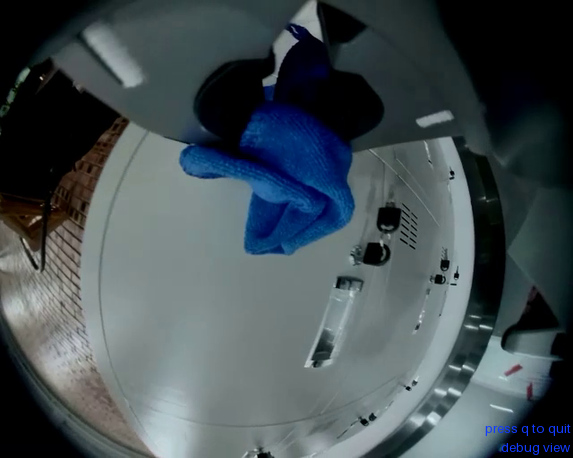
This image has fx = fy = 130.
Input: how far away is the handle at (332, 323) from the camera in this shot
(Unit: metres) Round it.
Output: 0.11m
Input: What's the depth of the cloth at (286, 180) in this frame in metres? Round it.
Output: 0.06m
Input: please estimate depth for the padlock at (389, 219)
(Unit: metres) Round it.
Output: 0.10m
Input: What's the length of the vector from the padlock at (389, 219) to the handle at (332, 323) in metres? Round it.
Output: 0.11m
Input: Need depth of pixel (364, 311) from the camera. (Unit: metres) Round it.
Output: 0.13m
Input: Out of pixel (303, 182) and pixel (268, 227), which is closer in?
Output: Pixel (303, 182)
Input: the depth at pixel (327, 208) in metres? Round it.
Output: 0.07m
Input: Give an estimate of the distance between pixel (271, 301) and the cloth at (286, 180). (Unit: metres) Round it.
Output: 0.09m
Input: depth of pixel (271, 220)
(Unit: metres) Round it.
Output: 0.09m
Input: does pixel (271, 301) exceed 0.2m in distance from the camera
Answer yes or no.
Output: No
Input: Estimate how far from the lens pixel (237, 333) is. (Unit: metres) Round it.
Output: 0.09m
